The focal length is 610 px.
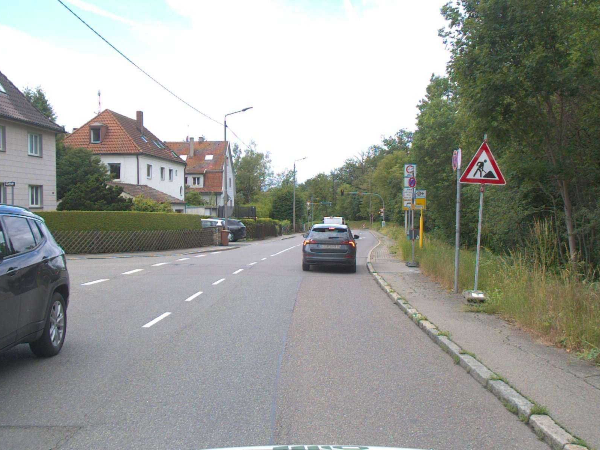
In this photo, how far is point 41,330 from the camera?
6.42 meters

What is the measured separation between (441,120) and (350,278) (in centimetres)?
2863

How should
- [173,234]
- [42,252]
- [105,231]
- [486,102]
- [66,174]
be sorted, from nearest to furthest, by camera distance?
1. [42,252]
2. [486,102]
3. [105,231]
4. [173,234]
5. [66,174]

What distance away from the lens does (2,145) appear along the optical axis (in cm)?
3138

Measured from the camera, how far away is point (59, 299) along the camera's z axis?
6.76 metres

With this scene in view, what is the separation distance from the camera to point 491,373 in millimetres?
6117

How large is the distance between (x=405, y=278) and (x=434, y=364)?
9.41 meters

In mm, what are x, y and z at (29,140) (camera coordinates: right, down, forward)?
(-15295, -4549, 33991)

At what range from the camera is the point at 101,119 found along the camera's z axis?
54046mm

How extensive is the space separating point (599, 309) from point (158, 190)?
142ft

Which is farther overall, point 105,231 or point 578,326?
point 105,231

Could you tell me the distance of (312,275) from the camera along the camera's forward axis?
57.4 ft

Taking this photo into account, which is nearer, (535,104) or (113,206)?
(535,104)

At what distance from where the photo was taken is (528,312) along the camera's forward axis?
28.4ft

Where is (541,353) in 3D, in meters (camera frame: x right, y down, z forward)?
(2.78, 1.41, 7.03)

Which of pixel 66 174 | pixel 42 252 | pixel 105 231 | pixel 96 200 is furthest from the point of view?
pixel 66 174

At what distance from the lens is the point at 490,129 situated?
1789cm

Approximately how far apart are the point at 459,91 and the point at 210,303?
10586 mm

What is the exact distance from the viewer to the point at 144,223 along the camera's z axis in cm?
2858

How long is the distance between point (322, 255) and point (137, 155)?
36687mm

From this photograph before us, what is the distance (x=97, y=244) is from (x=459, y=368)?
74.1 ft

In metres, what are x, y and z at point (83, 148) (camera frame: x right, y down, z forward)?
(-16.84, -5.67, 46.66)

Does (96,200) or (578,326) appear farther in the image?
(96,200)
